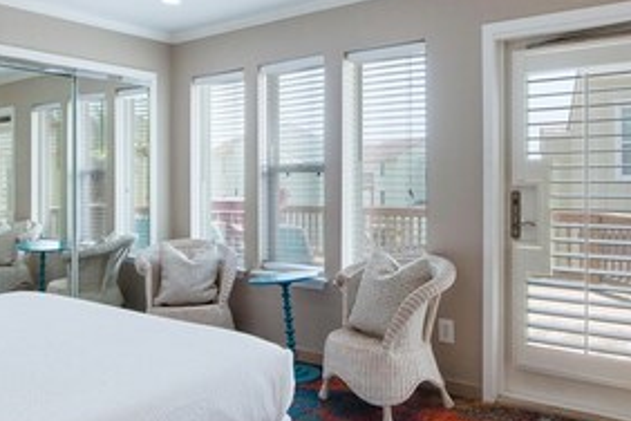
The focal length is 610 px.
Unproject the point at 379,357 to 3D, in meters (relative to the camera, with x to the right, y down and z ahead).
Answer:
(0.32, 0.73, 3.15)

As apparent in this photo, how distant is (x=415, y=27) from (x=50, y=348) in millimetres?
2670

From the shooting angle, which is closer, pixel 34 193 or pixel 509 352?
pixel 509 352

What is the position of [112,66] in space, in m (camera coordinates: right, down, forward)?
(-1.52, -1.09, 4.53)

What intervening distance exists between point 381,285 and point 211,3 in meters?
2.22

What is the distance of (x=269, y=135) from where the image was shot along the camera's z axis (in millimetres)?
4513

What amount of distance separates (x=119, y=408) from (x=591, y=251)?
2457 mm

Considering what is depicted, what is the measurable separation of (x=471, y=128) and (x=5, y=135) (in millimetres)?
2940

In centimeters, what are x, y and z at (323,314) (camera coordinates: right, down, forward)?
(5, 70, 426)

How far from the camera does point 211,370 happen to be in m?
2.01

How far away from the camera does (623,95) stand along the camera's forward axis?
3.03 metres

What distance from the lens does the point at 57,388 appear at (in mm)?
1814

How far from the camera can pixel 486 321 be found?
3.48 metres

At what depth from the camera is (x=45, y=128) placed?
13.9 feet

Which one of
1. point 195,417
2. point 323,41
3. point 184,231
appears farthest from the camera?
point 184,231

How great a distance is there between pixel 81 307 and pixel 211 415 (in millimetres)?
1245

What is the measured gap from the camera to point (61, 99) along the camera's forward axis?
4303 millimetres

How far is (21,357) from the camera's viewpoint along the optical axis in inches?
83.4

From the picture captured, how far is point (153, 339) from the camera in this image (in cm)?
235

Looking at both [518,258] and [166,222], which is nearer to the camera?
[518,258]

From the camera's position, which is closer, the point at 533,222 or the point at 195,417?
the point at 195,417

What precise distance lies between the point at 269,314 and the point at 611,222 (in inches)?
94.8

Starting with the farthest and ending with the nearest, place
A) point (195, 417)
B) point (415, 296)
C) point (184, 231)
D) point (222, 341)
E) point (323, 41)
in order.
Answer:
1. point (184, 231)
2. point (323, 41)
3. point (415, 296)
4. point (222, 341)
5. point (195, 417)
